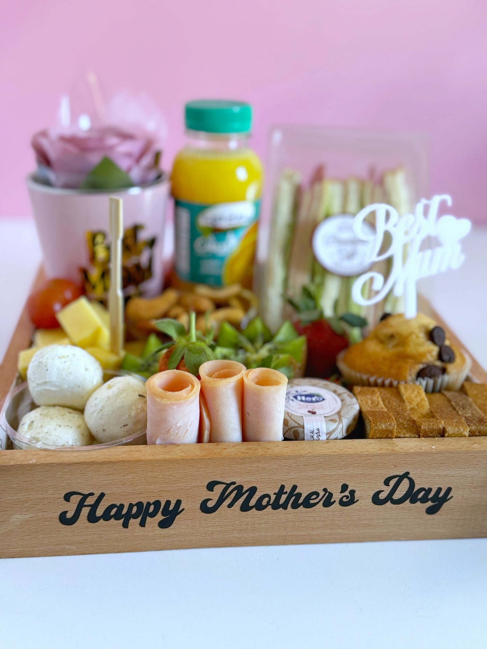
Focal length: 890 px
Grasp planning: width of the wooden skewer stick at pixel (116, 277), in centimeters?
Answer: 0.7 centimeters
How long is the clear plastic wrap, measured along its longest visible side?
Options: 24.5 centimeters | 15.1 centimeters | 64.3 centimeters | 39.7 centimeters
Answer: 15.1 centimeters
Find the distance between the clear plastic wrap and the camera.
Options: 60.3 centimeters | 85.2 centimeters | 42.6 centimeters | 120.5 centimeters
Answer: 60.3 centimeters
What's the physical length of the chocolate chip muffin?
Options: 27.4 centimeters | 3.7 centimeters | 7.2 centimeters | 14.0 centimeters
Answer: 7.2 centimeters
The wooden skewer stick at pixel (116, 277) — depth?
Options: 109.6 centimeters | 50.7 centimeters
Answer: 50.7 centimeters
Width across the clear plastic wrap, please.
Options: 9.8 centimeters | 4.8 centimeters | 2.3 centimeters
Answer: 9.8 centimeters
